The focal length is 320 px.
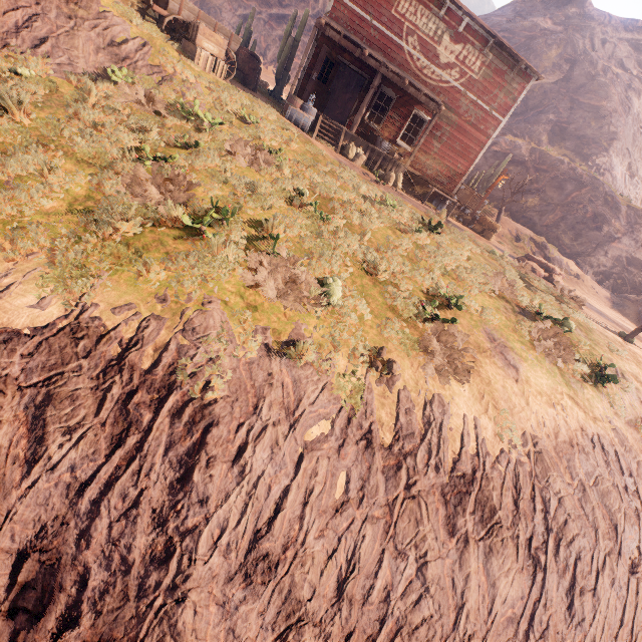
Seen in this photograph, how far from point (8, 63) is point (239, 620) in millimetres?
12188

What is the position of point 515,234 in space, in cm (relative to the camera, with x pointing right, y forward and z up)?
(1449, 2397, 648)

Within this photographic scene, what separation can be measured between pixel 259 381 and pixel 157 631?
331 cm

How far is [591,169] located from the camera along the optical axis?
3409 cm

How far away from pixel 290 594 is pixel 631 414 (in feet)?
30.5

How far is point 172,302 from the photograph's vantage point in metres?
4.88

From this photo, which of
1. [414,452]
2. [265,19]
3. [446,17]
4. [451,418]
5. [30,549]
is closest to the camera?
[30,549]

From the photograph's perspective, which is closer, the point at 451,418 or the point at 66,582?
the point at 66,582

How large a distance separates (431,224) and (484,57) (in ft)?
32.6

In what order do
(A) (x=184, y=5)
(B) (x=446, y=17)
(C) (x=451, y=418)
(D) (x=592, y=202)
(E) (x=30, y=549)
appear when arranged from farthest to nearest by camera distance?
(D) (x=592, y=202)
(B) (x=446, y=17)
(A) (x=184, y=5)
(C) (x=451, y=418)
(E) (x=30, y=549)

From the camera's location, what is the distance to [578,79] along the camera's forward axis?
125 ft

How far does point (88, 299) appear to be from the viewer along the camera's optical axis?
14.6 ft

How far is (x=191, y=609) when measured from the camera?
410 centimetres

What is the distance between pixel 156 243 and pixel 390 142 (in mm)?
14372

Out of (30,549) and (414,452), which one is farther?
(414,452)

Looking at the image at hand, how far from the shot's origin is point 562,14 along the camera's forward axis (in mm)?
44188

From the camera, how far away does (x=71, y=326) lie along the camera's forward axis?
427cm

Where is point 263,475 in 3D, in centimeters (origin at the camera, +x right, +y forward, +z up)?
(-79, 441, -213)

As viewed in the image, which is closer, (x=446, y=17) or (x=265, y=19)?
(x=446, y=17)

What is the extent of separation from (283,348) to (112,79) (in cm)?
909

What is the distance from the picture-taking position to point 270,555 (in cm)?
430

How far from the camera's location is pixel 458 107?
16016mm

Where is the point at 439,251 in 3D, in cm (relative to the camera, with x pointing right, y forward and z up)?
(348, 941, 204)
